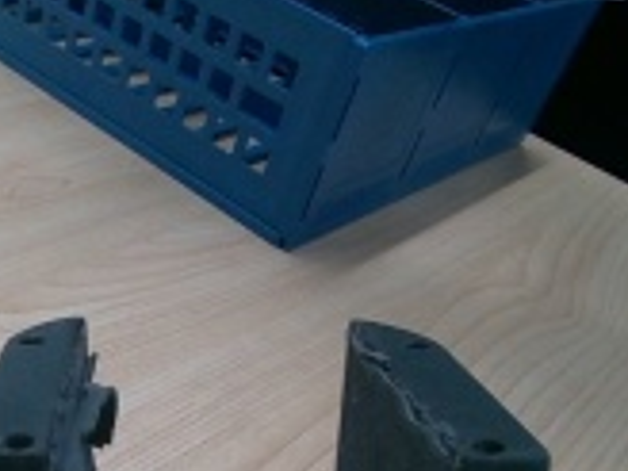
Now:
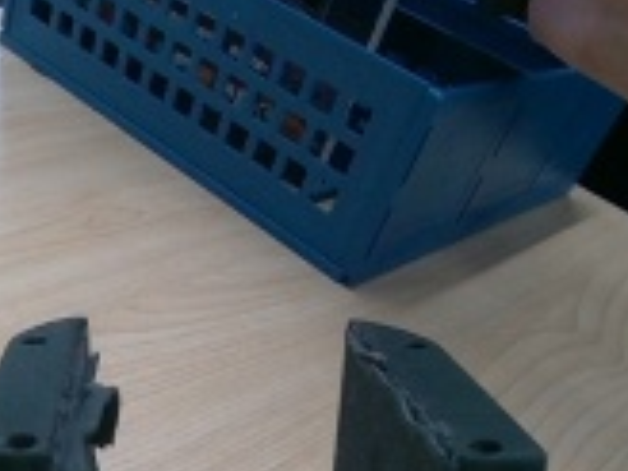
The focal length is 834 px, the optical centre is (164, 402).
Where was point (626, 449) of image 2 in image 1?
[572, 405]
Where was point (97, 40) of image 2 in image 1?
[20, 1]
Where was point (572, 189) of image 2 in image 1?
[524, 138]
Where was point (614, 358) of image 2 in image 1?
[564, 311]
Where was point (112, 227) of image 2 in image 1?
[37, 199]
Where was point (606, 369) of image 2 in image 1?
[555, 323]
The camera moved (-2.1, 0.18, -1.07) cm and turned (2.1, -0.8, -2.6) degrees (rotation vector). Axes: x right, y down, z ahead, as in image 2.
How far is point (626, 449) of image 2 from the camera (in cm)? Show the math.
In image 1: (572, 405)
Lens distortion: small
With the camera's turn undone = (572, 405) rotated by (-2.1, 0.8, 2.6) degrees = (586, 455)
Shift in x = 586 - 626 = -40 px
Pixels from centre = 586 - 164 = 422 px
Depth = (focal length · move right - pixels from centre · move ahead) / shift = (834 · (-2.1) - 422 · (-1.07)) / (-40) = (-1751.4 - (-451.54)) / (-40) = -1299.86 / (-40) = 32.5 cm
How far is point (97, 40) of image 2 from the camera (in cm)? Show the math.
In image 1: (20, 1)
Lens distortion: small
With the camera's turn undone = (20, 1) rotated by (-2.1, 0.8, 2.6) degrees = (52, 33)
Shift in x = 52 - 97 = -45 px
Pixels from centre = 52 - 164 = -112 px
Depth = (focal length · move right - pixels from centre · move ahead) / shift = (834 · (-2.1) - (-112) · (-1.07)) / (-45) = (-1751.4 - 119.84) / (-45) = -1871.24 / (-45) = 41.6 cm
